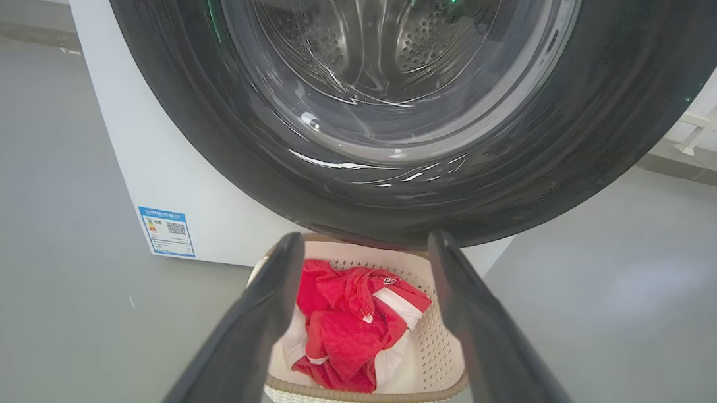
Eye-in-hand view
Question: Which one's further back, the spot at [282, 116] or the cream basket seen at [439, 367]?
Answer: The cream basket seen at [439, 367]

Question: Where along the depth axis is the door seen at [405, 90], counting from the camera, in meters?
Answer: Approx. 0.407m

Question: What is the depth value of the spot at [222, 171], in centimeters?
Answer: Approx. 40.5cm

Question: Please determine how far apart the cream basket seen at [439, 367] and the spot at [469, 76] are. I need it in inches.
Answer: Approx. 15.9in

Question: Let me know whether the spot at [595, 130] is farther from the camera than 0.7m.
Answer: No

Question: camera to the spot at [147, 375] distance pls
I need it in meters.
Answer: Approx. 0.453m

